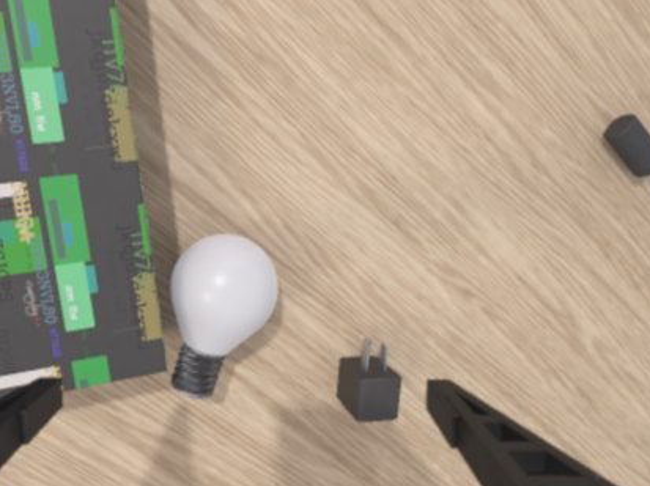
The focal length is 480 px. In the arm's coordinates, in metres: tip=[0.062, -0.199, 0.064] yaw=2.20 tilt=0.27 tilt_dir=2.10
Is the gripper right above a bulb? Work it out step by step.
Bulb: at (217, 305)
Spot straight below the gripper: (203, 301)
Offset right in the image: about 0.007 m
Offset up in the image: about -0.001 m
Image right, in the arm's axes = (cos(yaw), sin(yaw)) = (cos(2.20), sin(2.20)) = (-0.589, 0.808)
Image up, in the arm's axes = (-sin(yaw), cos(yaw)) = (-0.808, -0.589)
Move = offset right * image right + offset up * image up = 0.007 * (-0.589, 0.808) + (-0.001) * (-0.808, -0.589) = (-0.003, 0.006) m
Target = tip + move = (0.062, -0.199) + (-0.003, 0.006) = (0.059, -0.193) m
Length of the move = sqrt((-0.003)^2 + 0.006^2) = 0.007 m
Lined up (within 0.02 m)? 0.007 < 0.02, so yes
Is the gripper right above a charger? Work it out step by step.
Charger: at (369, 386)
Spot straight below the gripper: (203, 301)
Offset right in the image: about 0.100 m
Offset up in the image: about -0.065 m
Image right, in the arm's axes = (cos(yaw), sin(yaw)) = (cos(2.20), sin(2.20)) = (-0.589, 0.808)
Image up, in the arm's axes = (-sin(yaw), cos(yaw)) = (-0.808, -0.589)
Move = offset right * image right + offset up * image up = 0.100 * (-0.589, 0.808) + (-0.065) * (-0.808, -0.589) = (-0.006, 0.119) m
Target = tip + move = (0.062, -0.199) + (-0.006, 0.119) = (0.056, -0.080) m
Length of the move = sqrt((-0.006)^2 + 0.119^2) = 0.119 m
Lined up (within 0.02 m)? 0.119 >= 0.02, so no
